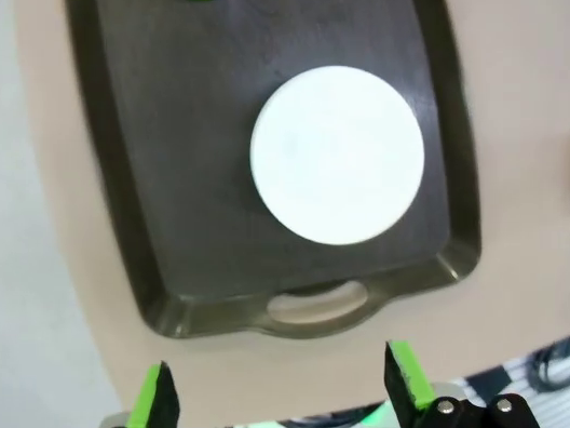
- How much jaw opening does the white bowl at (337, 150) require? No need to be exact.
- Just about 12 cm.
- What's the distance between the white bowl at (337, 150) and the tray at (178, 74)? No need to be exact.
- Best guess: 13 cm.
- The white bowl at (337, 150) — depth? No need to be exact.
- Roughly 24 cm.
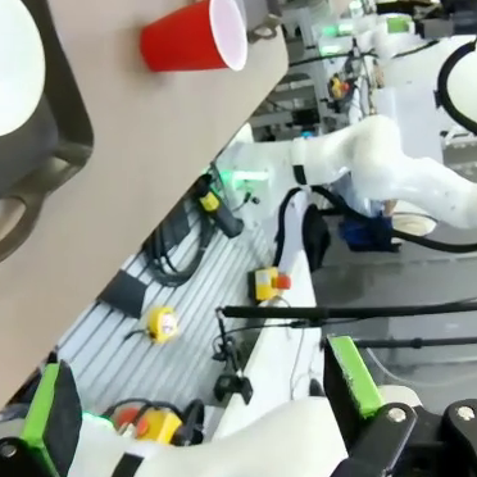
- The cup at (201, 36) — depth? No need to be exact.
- Roughly 50 cm.
